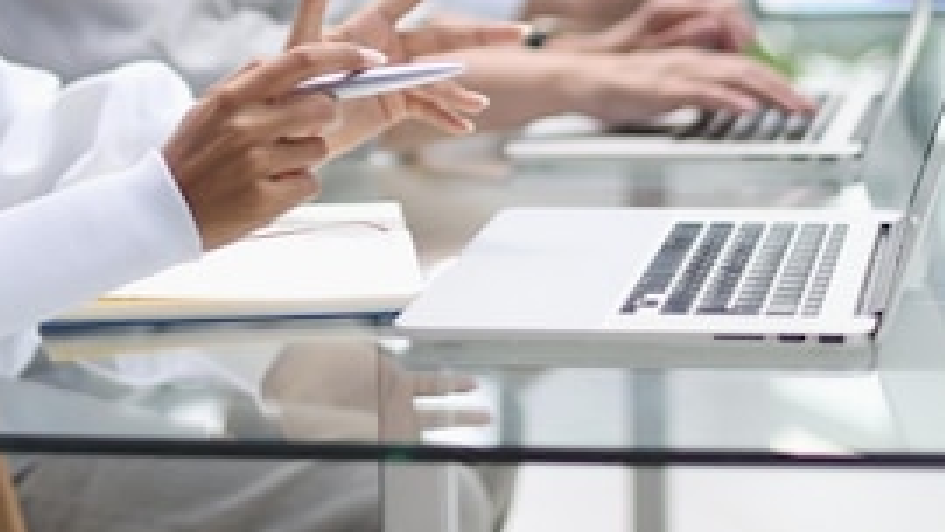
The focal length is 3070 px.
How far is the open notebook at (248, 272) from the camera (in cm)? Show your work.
Edge pixels: (57, 317), (409, 300)
Actual size ≈ 21.4 cm
Size in pixels = √((409 − 57)² + (317 − 300)²) = 352 px
Depth = focal length × actual size ÷ size in pixels = 3070 × 21.4 ÷ 352 = 186.6 cm
